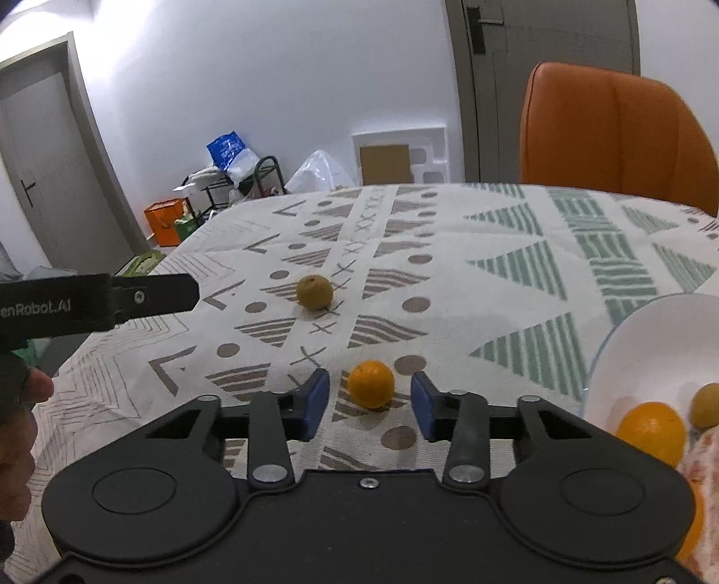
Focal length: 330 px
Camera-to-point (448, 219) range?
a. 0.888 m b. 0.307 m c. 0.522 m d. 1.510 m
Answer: b
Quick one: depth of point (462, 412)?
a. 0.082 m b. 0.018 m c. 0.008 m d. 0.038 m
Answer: a
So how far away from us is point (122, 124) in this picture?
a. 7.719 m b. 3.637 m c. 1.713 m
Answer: c
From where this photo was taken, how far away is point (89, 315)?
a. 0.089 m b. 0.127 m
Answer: a
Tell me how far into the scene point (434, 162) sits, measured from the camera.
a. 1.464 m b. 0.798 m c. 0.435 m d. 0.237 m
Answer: a
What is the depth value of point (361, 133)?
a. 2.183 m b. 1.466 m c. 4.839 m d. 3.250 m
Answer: b
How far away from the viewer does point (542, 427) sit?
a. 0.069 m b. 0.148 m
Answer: a
